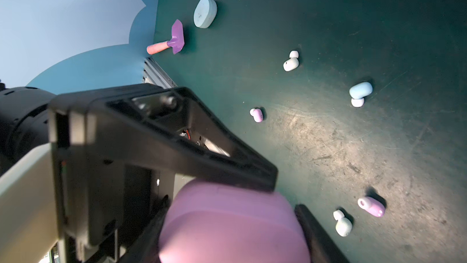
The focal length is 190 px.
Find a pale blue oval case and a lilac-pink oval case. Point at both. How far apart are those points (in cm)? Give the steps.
Pale blue oval case: pixel (205, 13), depth ≈ 38.7 cm
Lilac-pink oval case: pixel (232, 217), depth ≈ 7.7 cm
Offset across the image ≈ 22.2 cm
Depth offset = 38.7 - 7.7 = 31.0 cm
Distance = sqrt(offset across the image^2 + depth offset^2) = sqrt(22.2^2 + 31.0^2) = 38.1 cm
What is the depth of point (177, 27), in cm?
48.6
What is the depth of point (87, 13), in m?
0.528
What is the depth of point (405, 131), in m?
0.198
